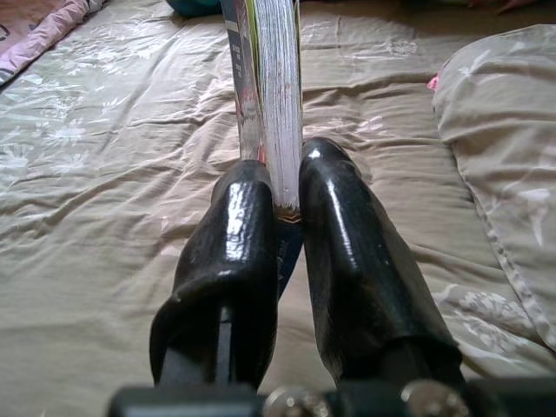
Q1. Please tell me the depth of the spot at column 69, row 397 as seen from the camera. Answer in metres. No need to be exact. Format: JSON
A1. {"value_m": 0.32}

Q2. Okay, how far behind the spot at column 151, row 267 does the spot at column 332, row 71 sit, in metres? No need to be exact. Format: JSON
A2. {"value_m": 0.27}

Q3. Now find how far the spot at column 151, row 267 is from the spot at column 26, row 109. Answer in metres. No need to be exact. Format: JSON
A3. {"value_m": 0.56}

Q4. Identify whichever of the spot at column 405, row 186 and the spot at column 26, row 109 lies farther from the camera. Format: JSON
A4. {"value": "spot at column 26, row 109"}

